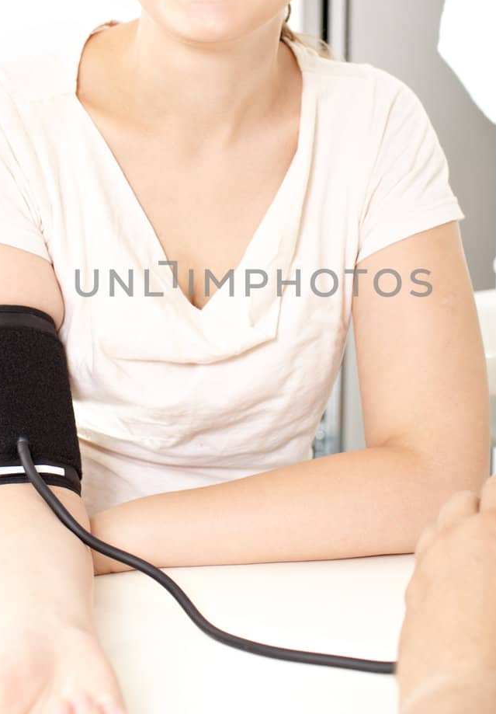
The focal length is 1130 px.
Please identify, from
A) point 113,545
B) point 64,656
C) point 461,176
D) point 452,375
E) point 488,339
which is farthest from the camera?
point 461,176

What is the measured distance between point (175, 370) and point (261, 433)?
4.3 inches

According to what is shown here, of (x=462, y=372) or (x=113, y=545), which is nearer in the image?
(x=113, y=545)

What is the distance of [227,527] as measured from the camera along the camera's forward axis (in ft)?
2.62

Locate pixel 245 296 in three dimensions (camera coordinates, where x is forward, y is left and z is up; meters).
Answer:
(0.98, 0.00, 0.05)

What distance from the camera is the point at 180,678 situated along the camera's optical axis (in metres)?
0.61

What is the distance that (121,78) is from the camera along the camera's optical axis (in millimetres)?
1025

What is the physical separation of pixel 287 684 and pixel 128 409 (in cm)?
44

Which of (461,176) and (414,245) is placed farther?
(461,176)

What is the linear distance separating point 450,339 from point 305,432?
0.66ft

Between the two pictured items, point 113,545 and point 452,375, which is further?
point 452,375

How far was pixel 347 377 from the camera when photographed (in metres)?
2.69

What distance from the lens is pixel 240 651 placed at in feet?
2.11

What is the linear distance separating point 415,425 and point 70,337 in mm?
300

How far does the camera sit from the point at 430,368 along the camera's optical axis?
93 cm

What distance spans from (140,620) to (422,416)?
0.32 m

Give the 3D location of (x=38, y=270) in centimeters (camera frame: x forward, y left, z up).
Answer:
(92, 17, 7)

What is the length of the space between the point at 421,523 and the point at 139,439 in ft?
0.97

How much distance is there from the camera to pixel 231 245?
1012mm

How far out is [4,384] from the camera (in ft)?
2.56

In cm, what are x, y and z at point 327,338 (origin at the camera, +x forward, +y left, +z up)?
(103, -7, 2)

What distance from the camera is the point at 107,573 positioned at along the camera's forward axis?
2.52ft

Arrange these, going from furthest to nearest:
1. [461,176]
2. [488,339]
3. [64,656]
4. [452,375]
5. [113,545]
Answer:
1. [461,176]
2. [488,339]
3. [452,375]
4. [113,545]
5. [64,656]
